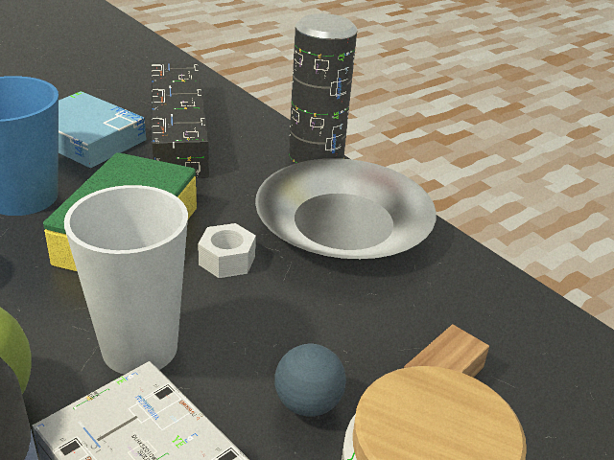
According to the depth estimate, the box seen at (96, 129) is 66.3 cm from the camera.
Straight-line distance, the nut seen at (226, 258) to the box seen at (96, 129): 21.8 cm.
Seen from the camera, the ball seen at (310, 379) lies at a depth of 41.4 cm.
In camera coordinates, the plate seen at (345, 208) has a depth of 62.1 cm.
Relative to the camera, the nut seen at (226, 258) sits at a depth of 53.2 cm.
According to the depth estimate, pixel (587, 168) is 236.6 cm from the camera.
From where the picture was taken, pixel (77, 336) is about 48.2 cm away.
